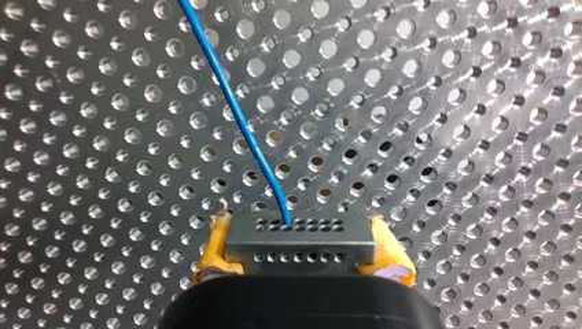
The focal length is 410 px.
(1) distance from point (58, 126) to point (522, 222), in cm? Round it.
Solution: 27 cm
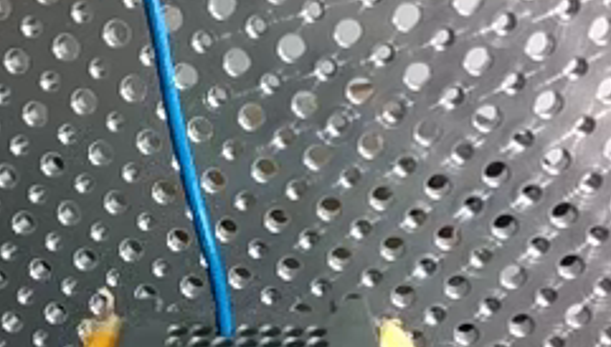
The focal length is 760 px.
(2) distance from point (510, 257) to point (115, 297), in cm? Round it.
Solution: 15 cm
